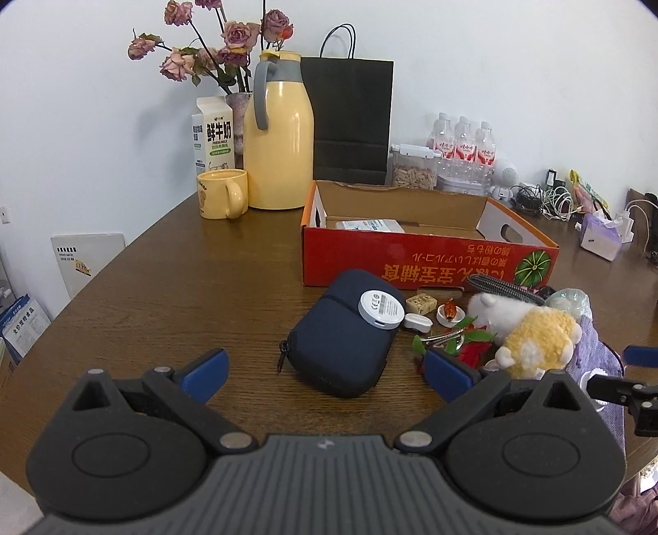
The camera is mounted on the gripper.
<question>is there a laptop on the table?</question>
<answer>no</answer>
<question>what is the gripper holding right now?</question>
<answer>nothing</answer>
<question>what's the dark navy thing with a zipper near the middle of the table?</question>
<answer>a small zippered case</answer>
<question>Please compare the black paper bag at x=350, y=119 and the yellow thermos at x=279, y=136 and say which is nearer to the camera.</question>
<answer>the yellow thermos</answer>
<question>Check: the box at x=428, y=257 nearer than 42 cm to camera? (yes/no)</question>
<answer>yes</answer>
